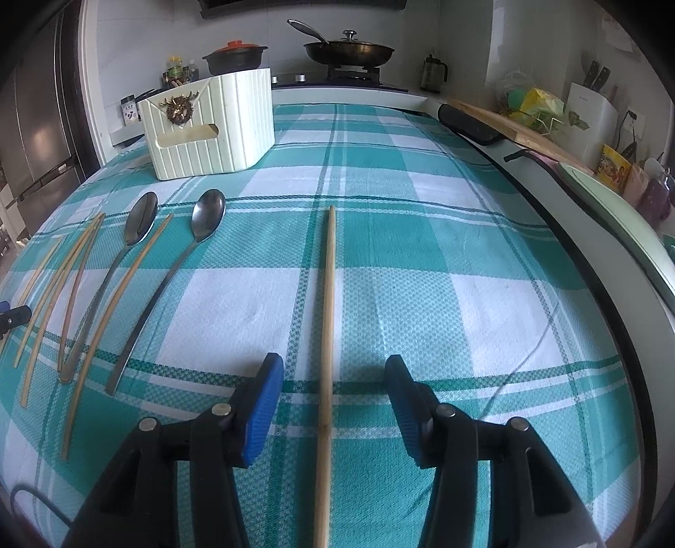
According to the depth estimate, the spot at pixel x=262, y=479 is eighty-seven millimetres from the camera.
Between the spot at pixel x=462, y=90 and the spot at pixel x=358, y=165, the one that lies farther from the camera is the spot at pixel x=462, y=90.
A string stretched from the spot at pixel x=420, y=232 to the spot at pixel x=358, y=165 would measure one hundred thirty-nine millimetres.
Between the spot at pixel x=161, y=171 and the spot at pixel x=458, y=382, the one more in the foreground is the spot at pixel x=458, y=382.
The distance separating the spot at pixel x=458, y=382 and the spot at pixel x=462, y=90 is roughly one thousand fifty-two millimetres.
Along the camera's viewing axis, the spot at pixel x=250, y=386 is eighty-eight millimetres out.
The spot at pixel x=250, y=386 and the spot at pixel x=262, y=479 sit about forty-six millimetres from each other.
